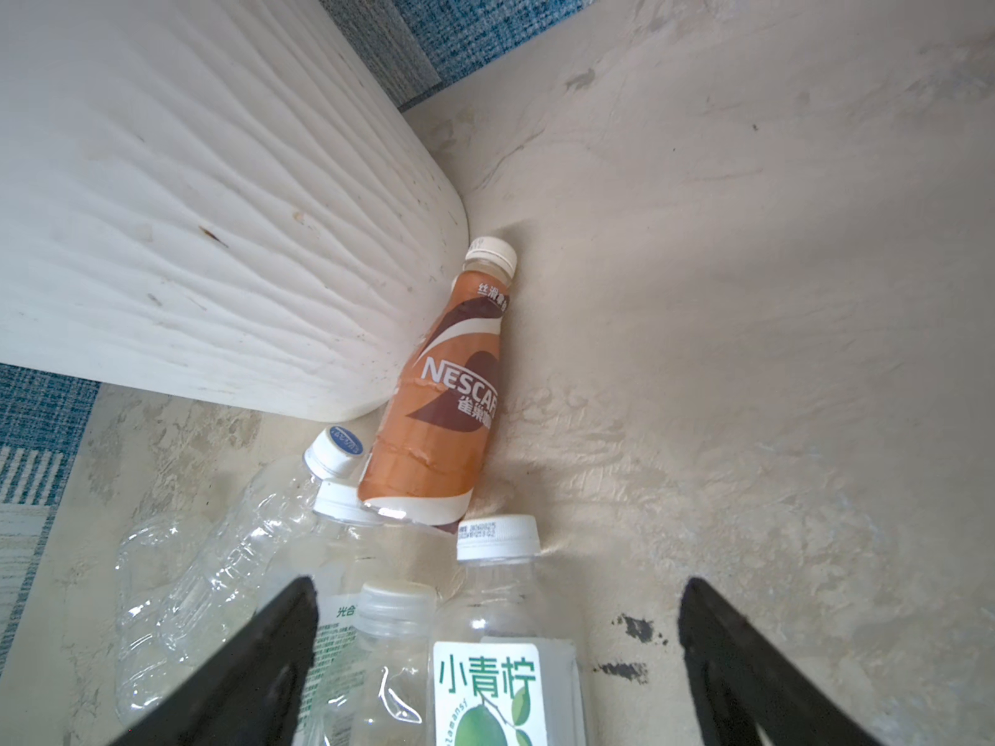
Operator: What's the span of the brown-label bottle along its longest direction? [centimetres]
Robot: Somewhere around 16 centimeters.
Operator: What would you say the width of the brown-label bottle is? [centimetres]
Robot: 5 centimeters, roughly.
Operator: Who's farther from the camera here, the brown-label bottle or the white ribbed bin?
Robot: It would be the brown-label bottle.
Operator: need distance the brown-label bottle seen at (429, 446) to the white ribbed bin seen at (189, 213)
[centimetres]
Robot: About 13 centimeters.
